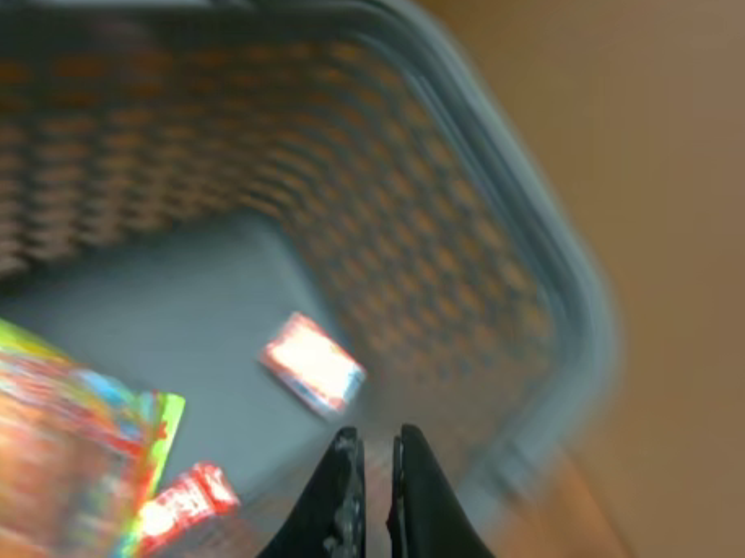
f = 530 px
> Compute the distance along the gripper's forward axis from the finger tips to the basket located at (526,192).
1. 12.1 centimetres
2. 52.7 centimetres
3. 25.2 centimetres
3. 25.2 centimetres
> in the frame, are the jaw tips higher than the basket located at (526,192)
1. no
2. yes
1. no
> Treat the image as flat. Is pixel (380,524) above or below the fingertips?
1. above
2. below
2. below
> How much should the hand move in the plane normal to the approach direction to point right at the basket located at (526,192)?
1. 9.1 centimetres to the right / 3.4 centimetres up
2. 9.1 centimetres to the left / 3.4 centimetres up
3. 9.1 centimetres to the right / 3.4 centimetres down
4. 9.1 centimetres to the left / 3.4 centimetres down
3. 9.1 centimetres to the right / 3.4 centimetres down
